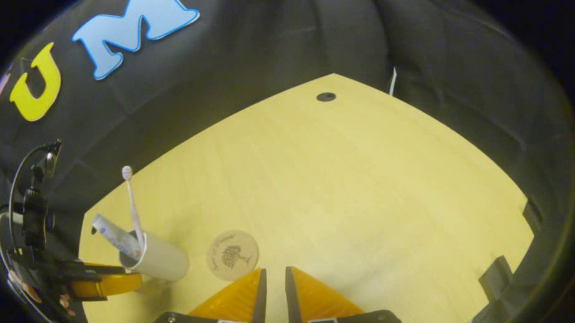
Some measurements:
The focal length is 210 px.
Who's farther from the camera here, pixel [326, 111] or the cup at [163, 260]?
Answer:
pixel [326, 111]
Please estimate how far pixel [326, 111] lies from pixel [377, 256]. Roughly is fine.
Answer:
0.40 meters
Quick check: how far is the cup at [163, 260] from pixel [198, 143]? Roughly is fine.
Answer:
0.42 meters
